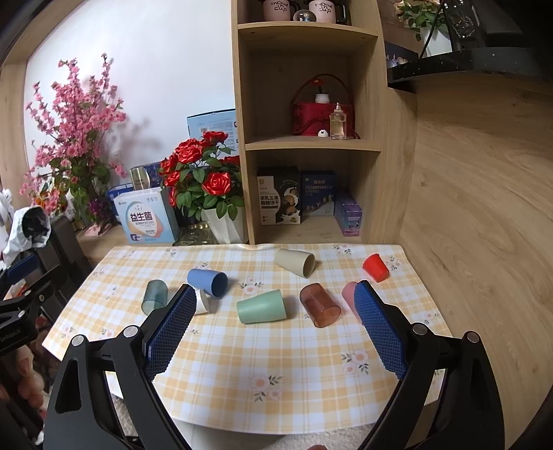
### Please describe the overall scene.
A table with a yellow and white checked, flower-patterned cloth has several colored cups lying scattered on it. Behind it are wooden shelves holding boxes and a few other items, along with red roses and pink blossoms. Black robotic gripper parts are visible in the foreground.

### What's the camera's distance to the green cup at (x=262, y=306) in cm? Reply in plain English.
Estimated at 45.2 cm.

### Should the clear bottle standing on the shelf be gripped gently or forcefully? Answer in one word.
Gently

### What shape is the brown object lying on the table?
A tapered cylinder

